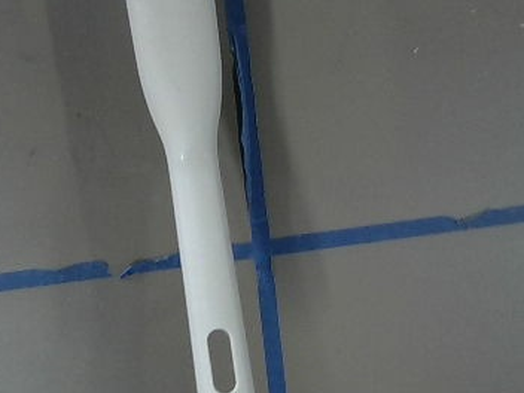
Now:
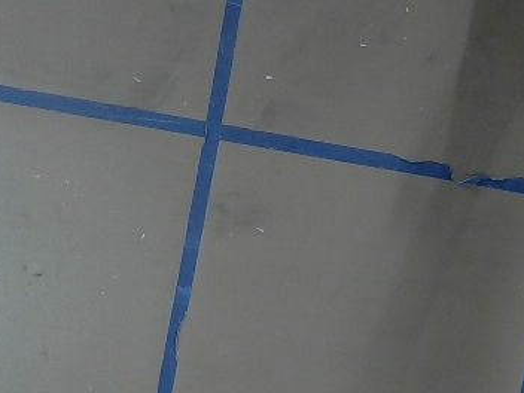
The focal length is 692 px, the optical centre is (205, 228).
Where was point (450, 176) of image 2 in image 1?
[106, 272]
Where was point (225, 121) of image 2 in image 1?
out of view
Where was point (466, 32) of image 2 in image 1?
[62, 111]
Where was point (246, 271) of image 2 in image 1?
out of view
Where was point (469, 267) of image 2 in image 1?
[166, 361]
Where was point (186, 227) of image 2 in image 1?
out of view
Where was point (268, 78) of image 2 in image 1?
out of view
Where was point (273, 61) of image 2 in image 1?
out of view
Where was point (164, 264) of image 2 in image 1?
out of view
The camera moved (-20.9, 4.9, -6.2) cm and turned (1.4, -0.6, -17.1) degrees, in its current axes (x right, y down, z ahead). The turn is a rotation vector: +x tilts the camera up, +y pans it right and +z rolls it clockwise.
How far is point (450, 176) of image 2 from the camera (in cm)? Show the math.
In image 1: (106, 272)
Lens distortion: small
With the camera's turn undone = (106, 272) rotated by (-1.4, 0.6, 17.1) degrees = (102, 259)
Disparity in x = 102 - 450 = -348 px
Pixels from centre = 102 - 205 = -103 px
Depth = (focal length * move right - pixels from centre * move ahead) / disparity = (692 * (-20.9) - (-103) * (-6.2)) / (-348) = (-14462.8 - 638.6) / (-348) = -15101.4 / (-348) = 43.4 cm
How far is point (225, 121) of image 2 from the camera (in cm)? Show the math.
In image 1: out of view, so can't triangulate
Depth by eye ≈ 42.6 cm
